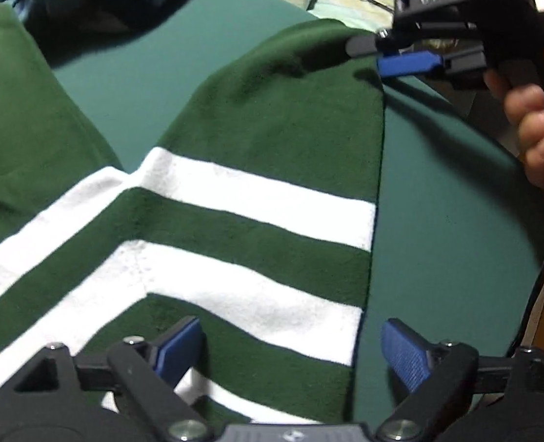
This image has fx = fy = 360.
Say whether pixel (130, 198) is located less than 40 cm from the camera that shot this.
Yes

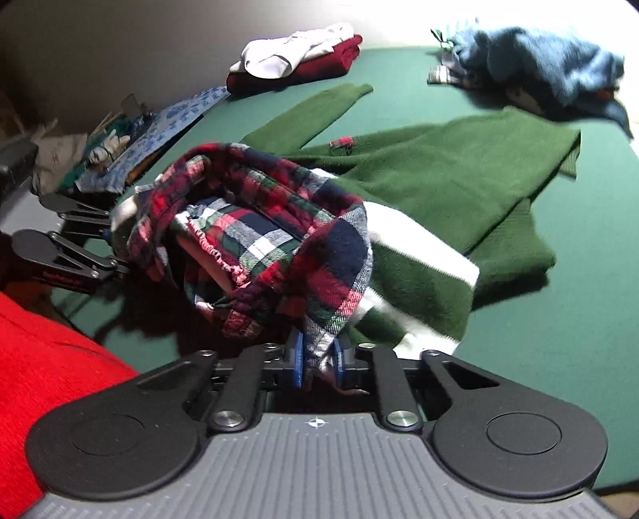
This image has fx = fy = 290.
Say whether pixel (143, 39) is located less than 29 cm from the camera that shot this.
No

